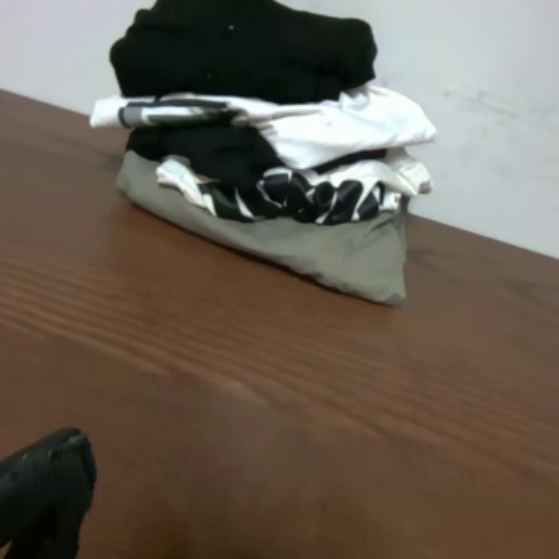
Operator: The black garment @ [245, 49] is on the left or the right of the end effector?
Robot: left
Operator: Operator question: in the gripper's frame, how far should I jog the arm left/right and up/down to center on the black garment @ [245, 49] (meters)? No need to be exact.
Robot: 0.08 left; 0.05 up
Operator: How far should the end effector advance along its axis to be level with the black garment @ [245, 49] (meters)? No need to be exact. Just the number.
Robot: 0.39
